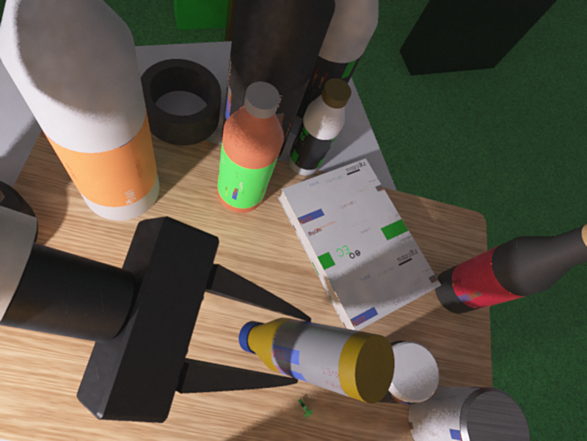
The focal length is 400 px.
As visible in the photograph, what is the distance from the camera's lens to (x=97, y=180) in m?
0.389

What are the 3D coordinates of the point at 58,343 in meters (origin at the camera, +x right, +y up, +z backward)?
(-0.245, -0.128, -0.422)

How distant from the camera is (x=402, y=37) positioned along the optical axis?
2.084 metres

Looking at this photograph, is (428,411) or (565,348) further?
(565,348)

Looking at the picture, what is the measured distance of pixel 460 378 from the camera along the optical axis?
503 millimetres

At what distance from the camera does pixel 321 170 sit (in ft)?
1.879

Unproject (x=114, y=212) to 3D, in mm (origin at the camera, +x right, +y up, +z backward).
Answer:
(-204, 9, -462)

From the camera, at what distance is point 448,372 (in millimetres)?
503

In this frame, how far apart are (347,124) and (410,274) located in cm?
24.5

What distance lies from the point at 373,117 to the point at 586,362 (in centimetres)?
132.8

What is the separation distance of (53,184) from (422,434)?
19.99 inches

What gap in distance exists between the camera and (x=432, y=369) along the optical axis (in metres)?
0.398

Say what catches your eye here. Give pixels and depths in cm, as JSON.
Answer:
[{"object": "book", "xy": [357, 243], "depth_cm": 51.3}, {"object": "bottle", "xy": [249, 149], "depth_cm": 39.1}]

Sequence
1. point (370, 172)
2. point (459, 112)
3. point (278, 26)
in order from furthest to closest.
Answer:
1. point (459, 112)
2. point (370, 172)
3. point (278, 26)

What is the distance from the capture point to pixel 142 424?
0.412 meters

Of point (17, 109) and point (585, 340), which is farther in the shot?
point (585, 340)

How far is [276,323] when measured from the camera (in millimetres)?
358

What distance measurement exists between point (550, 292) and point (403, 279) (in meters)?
1.537
